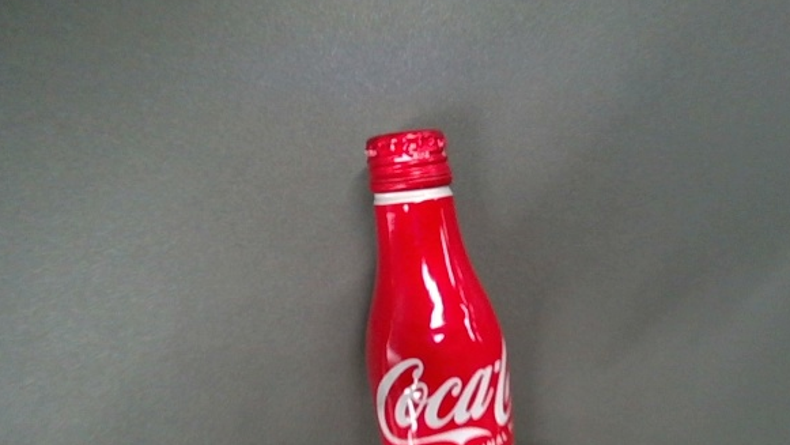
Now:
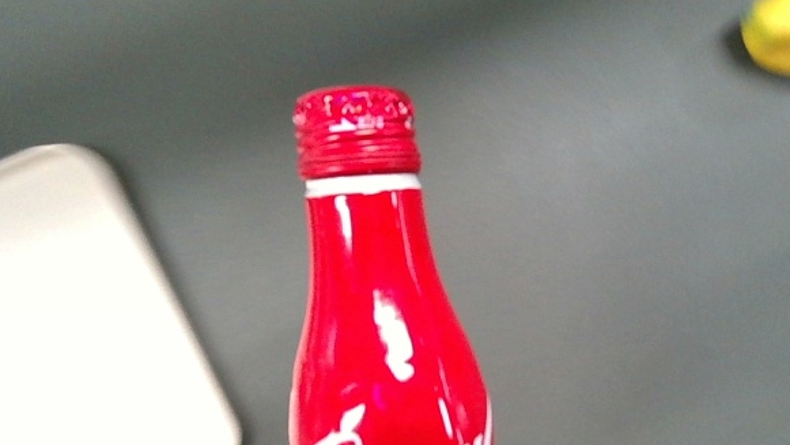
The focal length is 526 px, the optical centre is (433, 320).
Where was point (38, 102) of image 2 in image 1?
out of view
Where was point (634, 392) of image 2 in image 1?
[755, 248]
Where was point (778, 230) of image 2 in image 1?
out of view
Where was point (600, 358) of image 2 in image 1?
[680, 212]
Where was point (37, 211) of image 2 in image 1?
out of view
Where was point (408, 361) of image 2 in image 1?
moved
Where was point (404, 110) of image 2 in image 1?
moved
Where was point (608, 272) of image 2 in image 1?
[646, 40]
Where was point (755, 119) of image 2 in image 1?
out of view
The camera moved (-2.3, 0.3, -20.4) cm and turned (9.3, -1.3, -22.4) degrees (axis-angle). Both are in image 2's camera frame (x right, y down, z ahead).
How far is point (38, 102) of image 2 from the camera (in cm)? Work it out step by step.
Same point in image 1: out of view, so can't triangulate
Depth ≈ 37.2 cm
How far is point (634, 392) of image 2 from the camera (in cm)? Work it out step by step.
Same point in image 1: (755, 248)
Lens distortion: small
With the camera's turn undone = (755, 248) rotated by (-9.3, 1.3, 22.4) degrees = (761, 465)
Parallax in x = 761 - 634 = 127 px
Pixels from centre = 761 - 433 = 328 px
Depth = (focal length × move right - pixels from centre × move ahead) / parallax = (526 × (-2.3) - 328 × (-20.4)) / 127 = (-1209.8 - (-6691.2)) / 127 = 5481.4 / 127 = 43.2 cm
